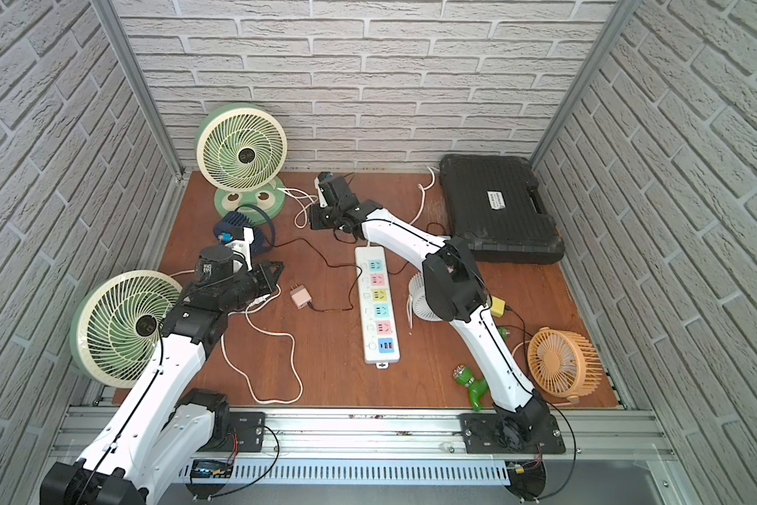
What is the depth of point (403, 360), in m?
0.851
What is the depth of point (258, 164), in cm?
97.1
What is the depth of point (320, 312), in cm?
91.5
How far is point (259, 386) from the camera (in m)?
0.812
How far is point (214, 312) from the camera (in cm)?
58.8
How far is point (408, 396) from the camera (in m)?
0.804
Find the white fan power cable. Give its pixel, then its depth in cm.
(297, 217), 110.7 cm
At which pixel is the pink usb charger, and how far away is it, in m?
(300, 295), 0.927 m
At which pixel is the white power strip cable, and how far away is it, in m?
(427, 188), 1.182 m
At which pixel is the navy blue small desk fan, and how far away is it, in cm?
(232, 223), 93.6 cm
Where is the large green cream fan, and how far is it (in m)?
(115, 326), 0.722 m
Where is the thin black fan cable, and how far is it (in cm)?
(290, 242), 101.4 cm
